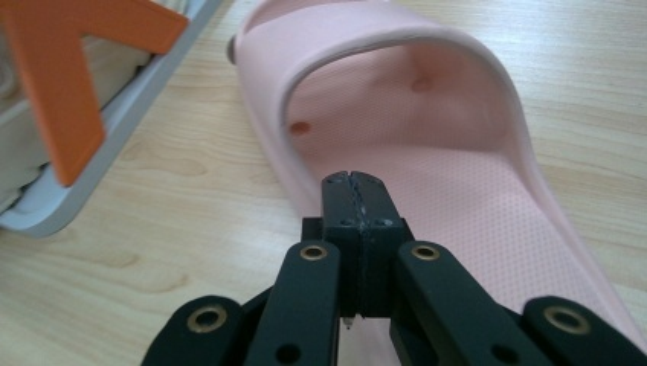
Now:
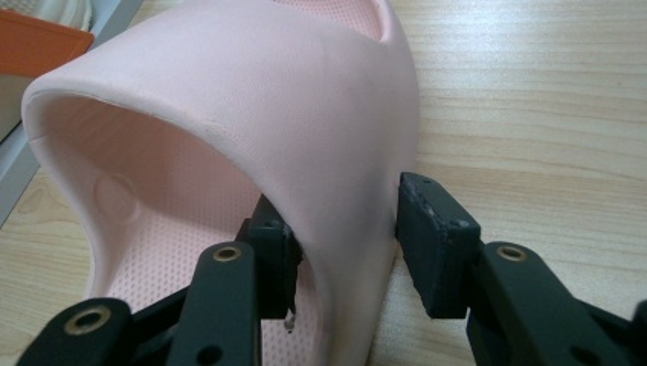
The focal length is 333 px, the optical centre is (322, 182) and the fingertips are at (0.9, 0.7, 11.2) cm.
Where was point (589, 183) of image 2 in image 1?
[606, 180]
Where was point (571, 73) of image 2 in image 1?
[600, 92]
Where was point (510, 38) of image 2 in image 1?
[551, 58]
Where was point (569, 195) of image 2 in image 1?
[588, 188]
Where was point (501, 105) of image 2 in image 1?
[537, 112]
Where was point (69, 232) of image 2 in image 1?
[165, 178]
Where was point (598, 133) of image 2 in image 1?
[618, 141]
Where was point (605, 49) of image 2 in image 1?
[631, 75]
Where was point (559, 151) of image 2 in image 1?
[583, 153]
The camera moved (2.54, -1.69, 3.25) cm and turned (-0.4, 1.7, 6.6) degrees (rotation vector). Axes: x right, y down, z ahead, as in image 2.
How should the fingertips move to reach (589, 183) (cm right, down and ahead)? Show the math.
Match in image 1: (606, 180)
Lens distortion: small
With the camera's turn undone = (606, 180) rotated by (0.4, -1.7, -6.6) degrees = (587, 146)
Disparity in y = 146 - 183 = -37 px
Pixels from centre = 146 - 182 = -36 px
Depth = (focal length * move down - pixels from centre * move ahead) / disparity = (333 * (-1.69) - (-36) * 3.25) / (-37) = (-562.77 - (-117)) / (-37) = -445.77 / (-37) = 12.0 cm
Right of the camera = (x - centre x) * depth / focal length = (589 - 322) * 12.0 / 333 = 9.6 cm
Down from the camera = (y - centre y) * depth / focal length = (183 - 182) * 12.0 / 333 = 0.0 cm
Offset = (right, down, depth) - fingertips = (9.6, 0.0, 12.0) - (0.9, 0.7, 11.2) = (8.7, -0.7, 0.8) cm
If I closed now, would that point be between the fingertips? no
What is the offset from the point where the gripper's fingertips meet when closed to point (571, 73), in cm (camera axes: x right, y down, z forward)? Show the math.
Match in image 1: (600, 92)
Lens distortion: small
With the camera's turn undone = (600, 92) rotated by (0.4, -1.7, -6.6) degrees = (572, 61)
Disparity in y = 61 - 73 = -12 px
Pixels from centre = 61 - 182 = -121 px
Depth = (focal length * move down - pixels from centre * move ahead) / disparity = (333 * (-1.69) - (-121) * 3.25) / (-12) = (-562.77 - (-393.25)) / (-12) = -169.52 / (-12) = 14.1 cm
Right of the camera = (x - centre x) * depth / focal length = (571 - 322) * 14.1 / 333 = 10.5 cm
Down from the camera = (y - centre y) * depth / focal length = (73 - 182) * 14.1 / 333 = -4.6 cm
Offset = (right, down, depth) - fingertips = (10.5, -4.6, 14.1) - (0.9, 0.7, 11.2) = (9.6, -5.3, 2.9) cm
If I closed now, would that point be between the fingertips? no
